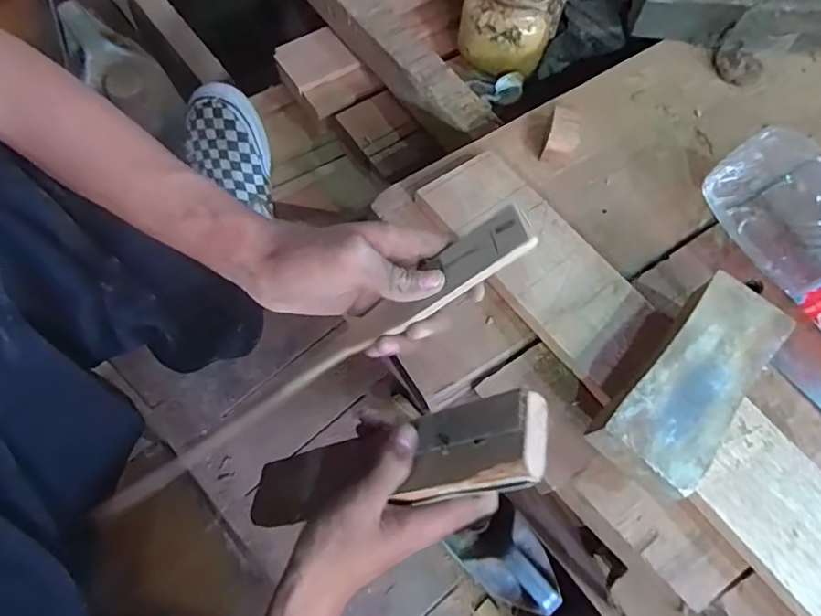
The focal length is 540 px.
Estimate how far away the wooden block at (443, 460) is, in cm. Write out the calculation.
Edge pixels: (252, 504), (548, 431)
Actual span ≈ 19.7 cm
Span in the image = sqrt((548 - 252)^2 + (504 - 431)^2) = 305 px
Distance from the camera = focal length * actual span / span in the image = 540 * 19.7 / 305 = 34.9 cm
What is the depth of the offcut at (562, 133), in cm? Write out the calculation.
Edge pixels: (570, 108), (554, 162)
Actual span ≈ 5.4 cm
Span in the image = sqrt((570 - 554)^2 + (162 - 108)^2) = 56 px
Distance from the camera = focal length * actual span / span in the image = 540 * 5.4 / 56 = 52.1 cm
